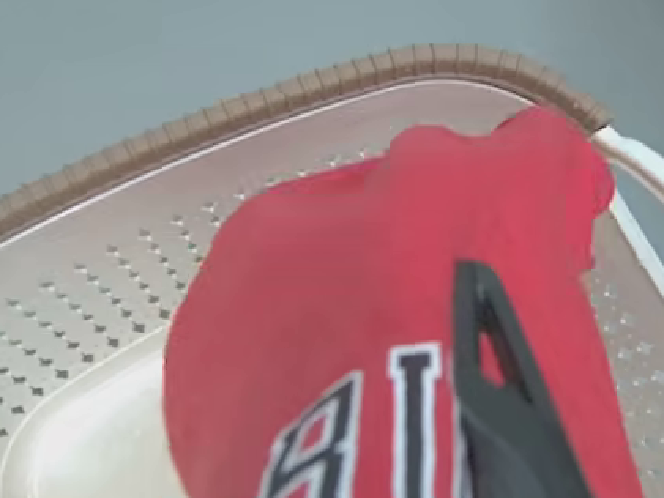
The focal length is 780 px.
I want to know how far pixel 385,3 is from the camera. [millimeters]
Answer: 434 mm
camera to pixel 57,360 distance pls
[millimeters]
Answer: 336 mm
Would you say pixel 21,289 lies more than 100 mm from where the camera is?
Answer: Yes
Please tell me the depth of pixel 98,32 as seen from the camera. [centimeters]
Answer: 42.6 cm
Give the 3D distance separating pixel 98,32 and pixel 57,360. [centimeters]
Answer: 18.4 cm
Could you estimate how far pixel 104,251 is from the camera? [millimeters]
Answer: 298 mm
